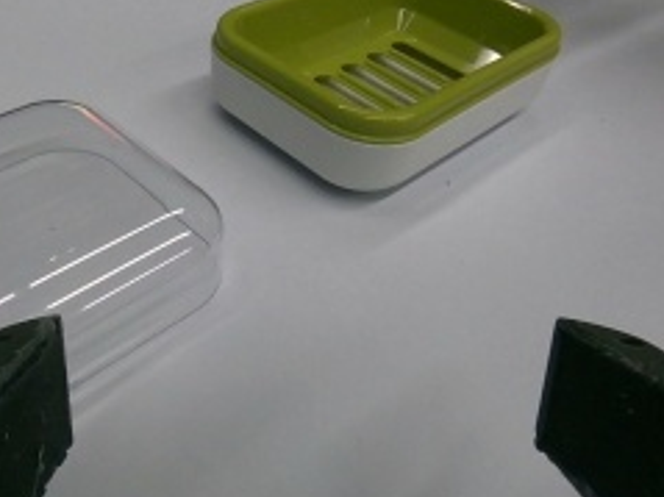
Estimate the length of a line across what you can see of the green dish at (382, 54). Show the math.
Real size ≈ 12.9 cm
Opposite edges: (226, 61), (548, 61)
Size in the image = 548 - 226 = 322 px
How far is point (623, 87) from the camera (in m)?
0.296
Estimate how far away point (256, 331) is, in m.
0.187
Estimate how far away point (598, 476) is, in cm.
8.6
